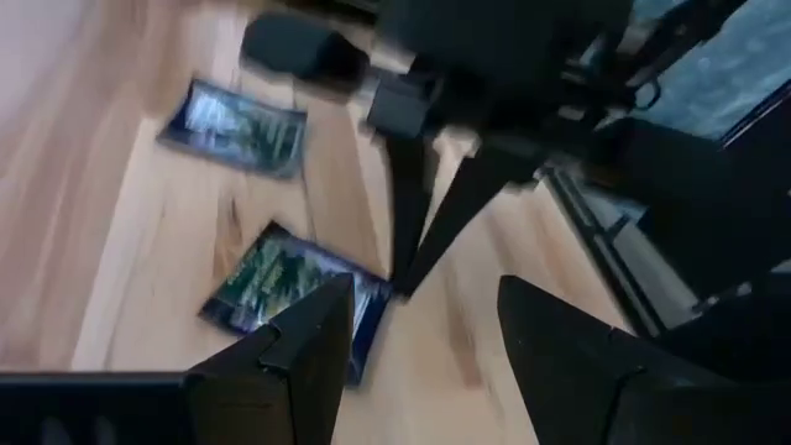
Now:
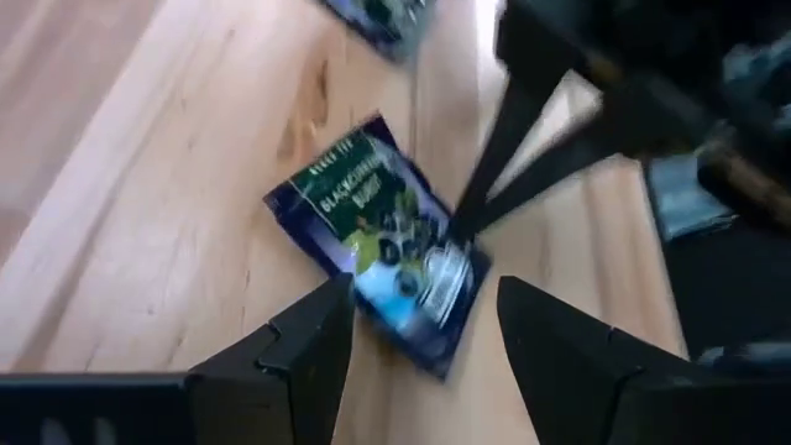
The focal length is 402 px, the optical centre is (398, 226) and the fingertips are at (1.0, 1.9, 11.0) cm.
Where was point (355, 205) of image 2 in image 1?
[263, 293]
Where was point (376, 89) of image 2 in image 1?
[276, 205]
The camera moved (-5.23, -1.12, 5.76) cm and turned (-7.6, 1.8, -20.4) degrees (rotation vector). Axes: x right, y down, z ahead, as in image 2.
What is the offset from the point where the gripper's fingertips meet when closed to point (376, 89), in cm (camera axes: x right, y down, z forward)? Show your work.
In image 1: (276, 205)
Lens distortion: small
Without the rotation = (276, 205) rotated by (7.6, -1.8, 20.4) degrees = (284, 106)
Parallax in x = 284 - 376 = -92 px
Pixels from centre = 284 - 398 = -114 px
Depth = (focal length × move right - pixels from centre × move ahead) / parallax = (402 × (-5.23) - (-114) × 5.76) / (-92) = (-2102.46 - (-656.64)) / (-92) = -1445.82 / (-92) = 15.7 cm
Right of the camera = (x - centre x) × depth / focal length = (376 - 398) × 15.7 / 402 = -0.9 cm
Down from the camera = (y - centre y) × depth / focal length = (89 - 226) × 15.7 / 402 = -5.4 cm
From the fingertips = (right, down, depth) - fingertips = (-0.9, -5.4, 15.7) - (1.0, 1.9, 11.0) = (-1.9, -7.3, 4.7) cm
Between the fingers? no
